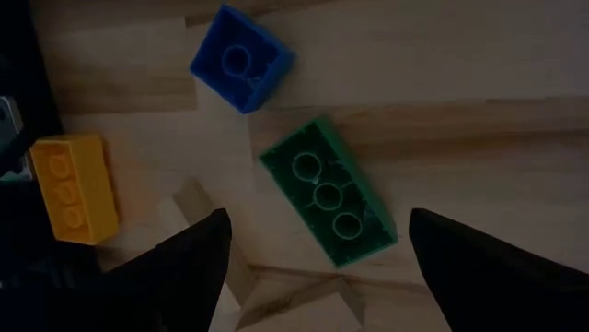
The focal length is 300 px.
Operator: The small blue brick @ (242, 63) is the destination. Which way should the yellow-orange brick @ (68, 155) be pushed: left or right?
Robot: right
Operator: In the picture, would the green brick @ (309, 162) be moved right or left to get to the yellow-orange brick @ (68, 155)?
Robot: left
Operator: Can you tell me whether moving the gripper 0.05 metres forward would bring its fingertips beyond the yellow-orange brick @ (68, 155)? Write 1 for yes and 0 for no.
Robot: 0
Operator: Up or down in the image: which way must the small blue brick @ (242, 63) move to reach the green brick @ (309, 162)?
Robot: down
